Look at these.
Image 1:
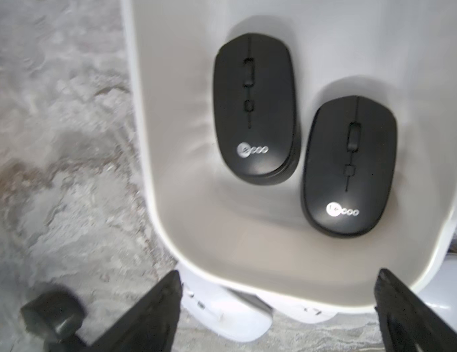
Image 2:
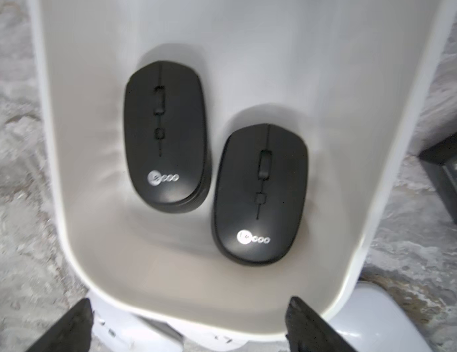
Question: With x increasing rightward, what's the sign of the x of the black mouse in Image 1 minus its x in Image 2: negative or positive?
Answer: positive

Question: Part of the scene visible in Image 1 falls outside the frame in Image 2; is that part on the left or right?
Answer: left

